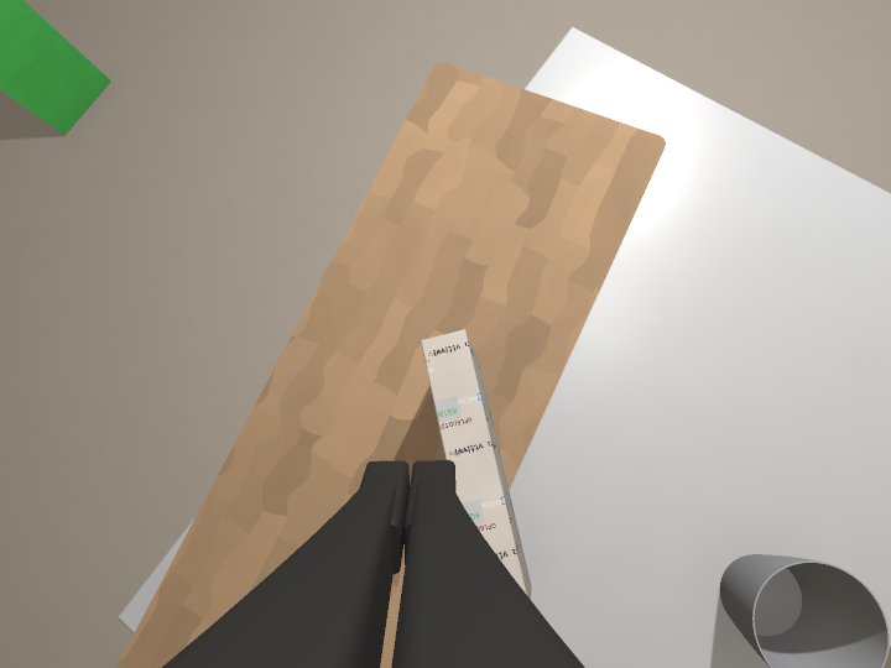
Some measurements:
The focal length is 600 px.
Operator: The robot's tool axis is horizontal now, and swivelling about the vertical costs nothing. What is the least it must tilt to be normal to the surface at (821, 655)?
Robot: 6°
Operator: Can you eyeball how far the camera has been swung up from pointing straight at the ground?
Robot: 15°
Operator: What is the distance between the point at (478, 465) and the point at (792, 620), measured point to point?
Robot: 28 centimeters
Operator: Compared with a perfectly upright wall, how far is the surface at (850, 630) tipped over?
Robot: 5°
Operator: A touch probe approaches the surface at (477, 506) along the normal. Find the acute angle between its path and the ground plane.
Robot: 90°
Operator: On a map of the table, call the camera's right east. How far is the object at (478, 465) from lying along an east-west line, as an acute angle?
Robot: 78°
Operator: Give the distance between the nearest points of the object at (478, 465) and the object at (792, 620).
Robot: 14 centimeters
